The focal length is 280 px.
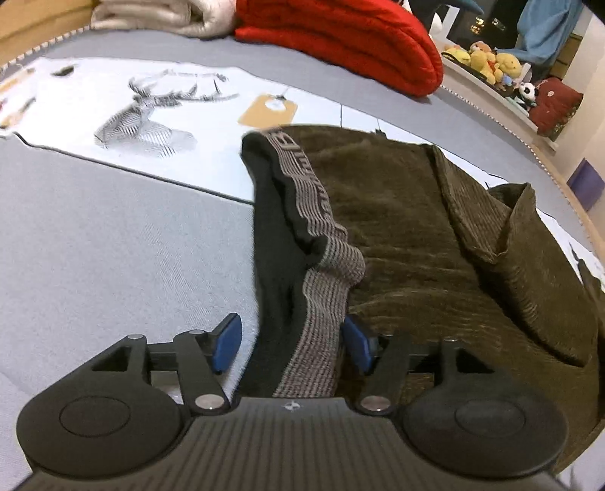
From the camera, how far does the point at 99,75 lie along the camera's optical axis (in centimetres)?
33.0

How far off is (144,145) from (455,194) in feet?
1.227

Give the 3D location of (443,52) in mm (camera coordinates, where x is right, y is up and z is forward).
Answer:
(833, 1121, 1111)

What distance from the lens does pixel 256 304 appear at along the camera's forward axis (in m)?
0.177

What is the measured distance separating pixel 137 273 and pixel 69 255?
59mm

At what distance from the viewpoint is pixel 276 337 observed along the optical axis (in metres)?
0.154

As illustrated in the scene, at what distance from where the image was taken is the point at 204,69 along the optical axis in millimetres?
400

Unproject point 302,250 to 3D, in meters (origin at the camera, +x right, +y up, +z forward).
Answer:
(0.005, 0.002, 0.187)

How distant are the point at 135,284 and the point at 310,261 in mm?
115

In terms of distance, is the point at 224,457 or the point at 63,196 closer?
the point at 224,457

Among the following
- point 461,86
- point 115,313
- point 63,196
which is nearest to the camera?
point 115,313

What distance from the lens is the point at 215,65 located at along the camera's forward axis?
1.412ft

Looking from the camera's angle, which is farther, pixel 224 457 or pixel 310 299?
pixel 310 299

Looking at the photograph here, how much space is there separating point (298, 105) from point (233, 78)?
124mm

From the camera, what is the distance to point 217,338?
0.349ft

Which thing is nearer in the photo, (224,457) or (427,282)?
(224,457)

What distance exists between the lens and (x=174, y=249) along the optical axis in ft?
0.607

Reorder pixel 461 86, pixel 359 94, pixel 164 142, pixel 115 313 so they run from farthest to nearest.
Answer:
1. pixel 461 86
2. pixel 359 94
3. pixel 164 142
4. pixel 115 313

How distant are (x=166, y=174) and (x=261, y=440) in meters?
0.236

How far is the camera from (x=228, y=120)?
1.013ft

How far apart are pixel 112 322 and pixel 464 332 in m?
0.256

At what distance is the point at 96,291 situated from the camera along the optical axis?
148 millimetres

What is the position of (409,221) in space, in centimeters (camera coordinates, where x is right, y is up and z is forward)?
(11.0, 3.0, 25.1)
